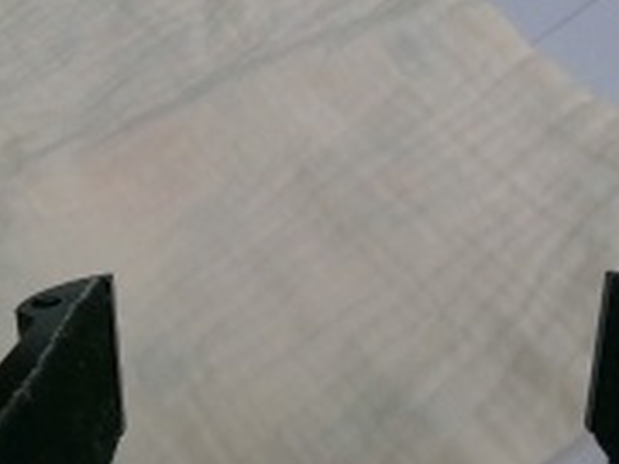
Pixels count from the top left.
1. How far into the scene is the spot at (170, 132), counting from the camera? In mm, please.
230
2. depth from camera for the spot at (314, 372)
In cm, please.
17.4
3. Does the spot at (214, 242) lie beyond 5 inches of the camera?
yes
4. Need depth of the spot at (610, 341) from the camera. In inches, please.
3.9
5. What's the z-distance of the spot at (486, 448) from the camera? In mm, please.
158
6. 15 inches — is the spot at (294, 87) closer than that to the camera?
yes
